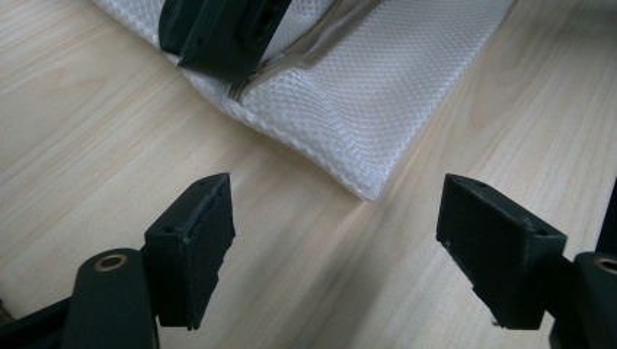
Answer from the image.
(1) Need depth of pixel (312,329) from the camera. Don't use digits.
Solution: twelve centimetres
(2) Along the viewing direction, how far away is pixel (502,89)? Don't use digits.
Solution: eighteen centimetres
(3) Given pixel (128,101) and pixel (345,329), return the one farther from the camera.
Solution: pixel (128,101)
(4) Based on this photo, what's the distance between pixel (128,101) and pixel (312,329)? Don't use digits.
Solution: fourteen centimetres
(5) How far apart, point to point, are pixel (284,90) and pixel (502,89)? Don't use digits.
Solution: thirteen centimetres
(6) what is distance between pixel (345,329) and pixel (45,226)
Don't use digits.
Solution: thirteen centimetres
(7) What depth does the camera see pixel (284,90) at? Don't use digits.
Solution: twelve centimetres
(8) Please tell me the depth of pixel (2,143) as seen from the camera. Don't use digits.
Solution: fourteen centimetres
